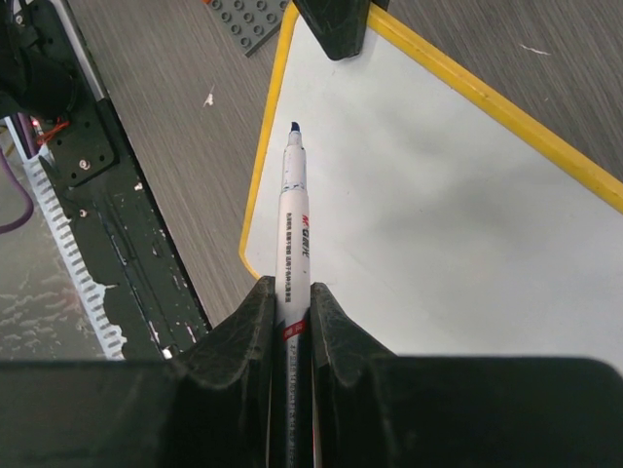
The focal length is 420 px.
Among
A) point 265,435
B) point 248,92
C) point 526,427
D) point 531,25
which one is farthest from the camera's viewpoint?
point 248,92

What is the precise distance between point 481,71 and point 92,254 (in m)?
0.42

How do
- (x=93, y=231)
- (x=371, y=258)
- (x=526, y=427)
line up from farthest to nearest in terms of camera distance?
1. (x=93, y=231)
2. (x=371, y=258)
3. (x=526, y=427)

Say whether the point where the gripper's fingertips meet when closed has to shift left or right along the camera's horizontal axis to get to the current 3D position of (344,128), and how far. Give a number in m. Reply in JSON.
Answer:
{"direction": "right", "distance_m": 0.022}

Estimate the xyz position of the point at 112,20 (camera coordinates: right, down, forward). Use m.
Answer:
(-0.209, -0.224, 0.437)

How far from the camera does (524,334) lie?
211 millimetres

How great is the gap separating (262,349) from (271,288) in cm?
4.5

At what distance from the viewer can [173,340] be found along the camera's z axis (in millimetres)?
438

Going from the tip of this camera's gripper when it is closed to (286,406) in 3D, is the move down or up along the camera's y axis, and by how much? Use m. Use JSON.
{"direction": "down", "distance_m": 0.022}

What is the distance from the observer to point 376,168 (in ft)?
0.65

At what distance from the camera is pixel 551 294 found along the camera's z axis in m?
0.18

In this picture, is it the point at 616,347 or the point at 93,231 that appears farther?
the point at 93,231

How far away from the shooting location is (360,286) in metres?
0.28

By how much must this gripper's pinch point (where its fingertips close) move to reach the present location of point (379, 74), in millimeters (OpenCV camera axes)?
(33, -81, 14)

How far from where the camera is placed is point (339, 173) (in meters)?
0.22

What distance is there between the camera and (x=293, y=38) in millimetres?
179

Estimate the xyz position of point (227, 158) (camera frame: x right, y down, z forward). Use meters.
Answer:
(-0.083, -0.075, 0.416)

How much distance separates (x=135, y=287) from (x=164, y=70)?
227 millimetres

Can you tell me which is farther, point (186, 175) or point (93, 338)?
point (93, 338)

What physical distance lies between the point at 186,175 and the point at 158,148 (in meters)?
0.04

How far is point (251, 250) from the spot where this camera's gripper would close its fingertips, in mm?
214

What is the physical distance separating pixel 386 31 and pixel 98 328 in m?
0.44

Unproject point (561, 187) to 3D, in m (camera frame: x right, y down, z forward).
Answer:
(0.086, -0.016, 0.146)

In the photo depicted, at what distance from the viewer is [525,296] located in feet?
0.63

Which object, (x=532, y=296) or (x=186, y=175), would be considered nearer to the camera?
(x=532, y=296)

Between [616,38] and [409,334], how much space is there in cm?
29.0

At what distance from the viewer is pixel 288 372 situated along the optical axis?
0.347 feet
